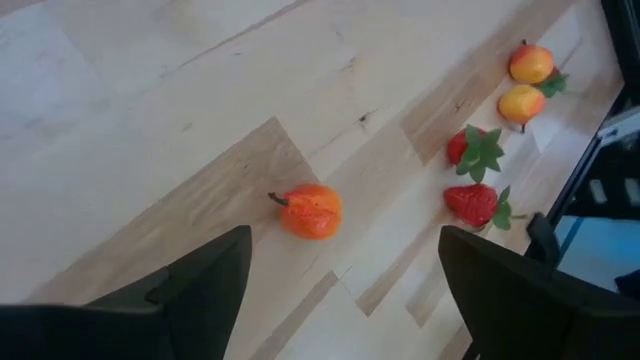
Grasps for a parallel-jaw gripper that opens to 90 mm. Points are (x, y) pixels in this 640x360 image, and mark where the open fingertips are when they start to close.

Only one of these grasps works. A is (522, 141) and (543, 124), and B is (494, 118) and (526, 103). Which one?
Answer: B

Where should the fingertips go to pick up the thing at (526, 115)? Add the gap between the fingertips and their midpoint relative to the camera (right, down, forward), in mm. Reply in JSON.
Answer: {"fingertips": [[502, 81], [520, 133]], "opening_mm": 49, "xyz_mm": [162, -64, 274]}

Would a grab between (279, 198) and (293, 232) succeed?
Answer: No

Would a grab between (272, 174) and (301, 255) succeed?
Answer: Yes

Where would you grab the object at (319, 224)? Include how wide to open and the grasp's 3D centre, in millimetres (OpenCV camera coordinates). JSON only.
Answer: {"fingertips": [[286, 166], [307, 256]], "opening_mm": 50, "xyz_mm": [-13, 15, 172]}

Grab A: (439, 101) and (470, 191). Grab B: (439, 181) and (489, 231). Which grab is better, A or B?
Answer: B

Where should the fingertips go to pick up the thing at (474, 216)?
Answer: [[453, 118], [477, 234]]

